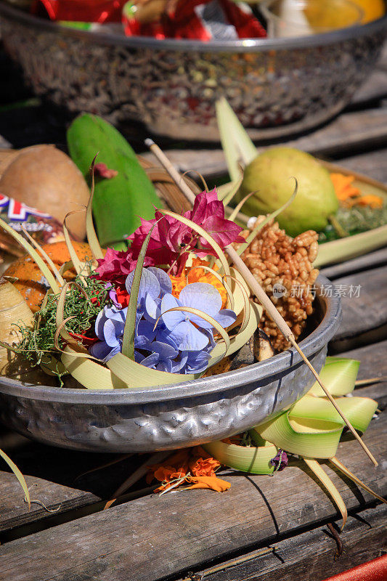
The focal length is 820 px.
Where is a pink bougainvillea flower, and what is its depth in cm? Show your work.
Position in the image: (172, 240)
Edge pixels: (96, 272), (230, 220)
Size in the image = √((230 − 96)² + (272 − 220)²) = 144 px
Physical size ≈ 9.3 cm
Distance = focal length × physical size / size in the image = 820 × 9.3 / 144 = 53.0 cm
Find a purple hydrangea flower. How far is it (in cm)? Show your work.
Position in the image: (164, 324)
Edge pixels: (96, 330), (235, 319)
Size in the image = √((235 − 96)² + (330 − 319)²) = 139 px
Physical size ≈ 8.7 cm
Distance = focal length × physical size / size in the image = 820 × 8.7 / 139 = 51.3 cm
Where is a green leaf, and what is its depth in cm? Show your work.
Position in the image: (133, 301)
Edge pixels: (125, 355), (159, 220)
Size in the image = √((159 − 125)² + (355 − 220)²) = 139 px
Physical size ≈ 8.3 cm
Distance = focal length × physical size / size in the image = 820 × 8.3 / 139 = 49.0 cm
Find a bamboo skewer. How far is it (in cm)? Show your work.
Position in the image: (255, 290)
Edge pixels: (148, 139), (375, 464)
Size in the image = √((375 − 148)² + (464 − 139)²) = 396 px
Physical size ≈ 25.3 cm
Distance = focal length × physical size / size in the image = 820 × 25.3 / 396 = 52.4 cm
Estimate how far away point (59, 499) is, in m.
0.551
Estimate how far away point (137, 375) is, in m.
0.494
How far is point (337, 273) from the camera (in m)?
0.769
